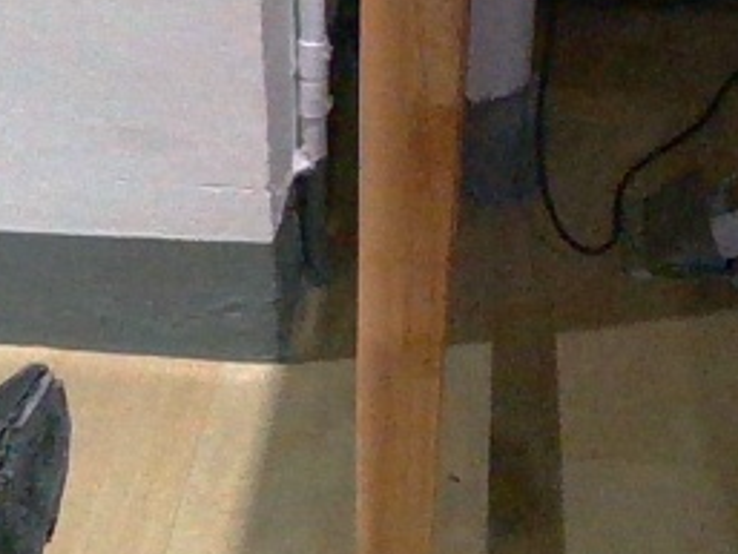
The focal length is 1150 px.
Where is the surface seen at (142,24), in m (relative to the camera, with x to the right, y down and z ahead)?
(-0.145, -0.162, 0.730)

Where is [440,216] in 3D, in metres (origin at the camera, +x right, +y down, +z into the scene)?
(0.028, -0.024, 0.449)

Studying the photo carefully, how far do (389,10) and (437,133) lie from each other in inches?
2.09

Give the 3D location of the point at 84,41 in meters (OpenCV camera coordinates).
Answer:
(-0.183, -0.153, 0.739)

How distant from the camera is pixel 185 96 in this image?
760 mm

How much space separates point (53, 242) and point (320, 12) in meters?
0.255

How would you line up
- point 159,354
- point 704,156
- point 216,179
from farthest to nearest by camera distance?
point 704,156, point 159,354, point 216,179

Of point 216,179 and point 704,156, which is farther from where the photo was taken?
point 704,156

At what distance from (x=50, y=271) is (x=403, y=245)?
1.547ft

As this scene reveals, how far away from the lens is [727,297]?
985mm

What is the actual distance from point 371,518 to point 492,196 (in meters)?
0.554

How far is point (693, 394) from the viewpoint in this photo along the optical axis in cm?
88.1

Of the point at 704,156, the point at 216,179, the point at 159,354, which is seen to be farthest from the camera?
the point at 704,156

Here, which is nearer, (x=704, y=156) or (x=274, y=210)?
(x=274, y=210)

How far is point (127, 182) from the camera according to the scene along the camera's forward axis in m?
0.800

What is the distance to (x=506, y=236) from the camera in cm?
105.3

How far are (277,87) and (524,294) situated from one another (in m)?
0.317

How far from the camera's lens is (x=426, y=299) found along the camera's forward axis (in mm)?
475

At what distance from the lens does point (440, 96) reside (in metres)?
0.413

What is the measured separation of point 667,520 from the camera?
0.772m

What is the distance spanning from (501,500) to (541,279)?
263mm

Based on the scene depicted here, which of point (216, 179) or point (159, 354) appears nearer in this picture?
point (216, 179)

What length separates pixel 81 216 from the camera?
0.819 metres
